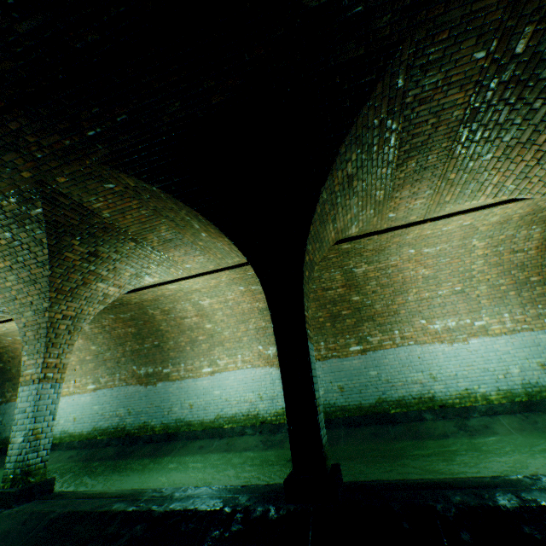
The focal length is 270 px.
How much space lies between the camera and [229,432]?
8.42 metres

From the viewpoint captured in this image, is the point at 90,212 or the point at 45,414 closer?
the point at 90,212

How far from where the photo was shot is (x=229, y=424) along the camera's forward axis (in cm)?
860

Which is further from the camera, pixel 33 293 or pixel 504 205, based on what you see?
pixel 504 205

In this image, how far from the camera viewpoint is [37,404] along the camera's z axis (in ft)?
16.1

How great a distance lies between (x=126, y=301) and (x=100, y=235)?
410cm

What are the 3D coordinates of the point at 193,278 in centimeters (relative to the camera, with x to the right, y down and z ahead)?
(-221, 15, 757)

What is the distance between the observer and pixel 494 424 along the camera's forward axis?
6.41 meters

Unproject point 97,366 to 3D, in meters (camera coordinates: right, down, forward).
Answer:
(-6.85, 3.65, 10.67)

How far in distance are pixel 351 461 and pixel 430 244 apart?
5.65 m

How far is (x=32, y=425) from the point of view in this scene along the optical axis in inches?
188

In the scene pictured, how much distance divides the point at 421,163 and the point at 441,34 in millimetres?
1978

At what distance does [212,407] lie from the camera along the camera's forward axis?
895 centimetres

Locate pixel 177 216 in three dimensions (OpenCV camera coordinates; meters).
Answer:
(-1.71, -1.01, 4.88)

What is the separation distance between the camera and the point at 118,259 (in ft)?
19.2

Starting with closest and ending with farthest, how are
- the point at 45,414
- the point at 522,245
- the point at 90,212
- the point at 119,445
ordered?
the point at 90,212
the point at 45,414
the point at 522,245
the point at 119,445

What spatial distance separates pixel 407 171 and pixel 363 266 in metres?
3.53

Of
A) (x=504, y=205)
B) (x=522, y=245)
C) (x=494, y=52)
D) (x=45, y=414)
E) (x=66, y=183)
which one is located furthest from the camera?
(x=522, y=245)

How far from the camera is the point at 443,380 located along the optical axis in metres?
7.35

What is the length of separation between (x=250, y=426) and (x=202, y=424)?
5.59 feet

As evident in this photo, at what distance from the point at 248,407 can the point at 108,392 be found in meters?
5.66

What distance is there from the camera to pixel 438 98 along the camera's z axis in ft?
11.3

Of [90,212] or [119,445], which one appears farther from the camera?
[119,445]
